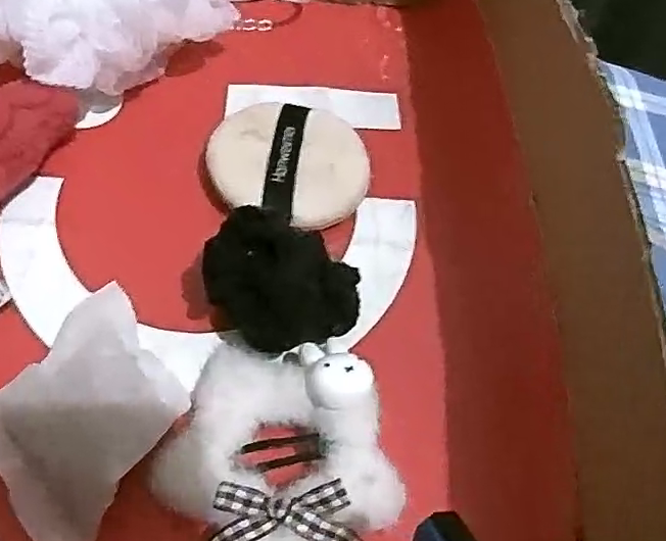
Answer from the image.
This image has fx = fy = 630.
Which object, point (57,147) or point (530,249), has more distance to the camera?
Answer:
point (57,147)
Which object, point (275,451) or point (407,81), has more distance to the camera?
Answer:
point (407,81)
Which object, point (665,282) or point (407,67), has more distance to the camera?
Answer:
point (407,67)
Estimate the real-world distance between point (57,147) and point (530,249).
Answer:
about 6.4 inches
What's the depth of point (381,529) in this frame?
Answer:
about 5.7 inches
